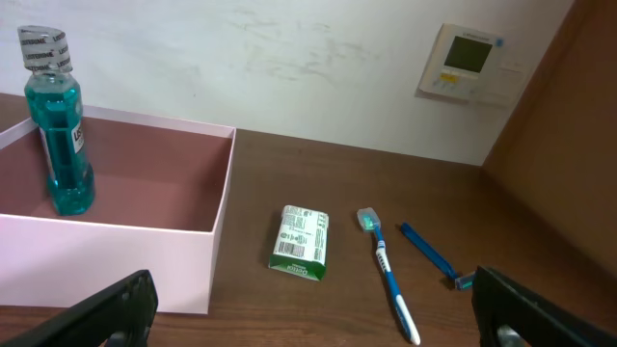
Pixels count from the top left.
Judging by the image, which way, down or up, should the box seen at (176,215) go to reach the teal bottle seen at (52,90)? up
Which lateral direction should the end effector move to get clear of the teal bottle seen at (52,90)? right
Say right or left: where is the box seen at (176,215) relative to the gripper jaws in the photo? left
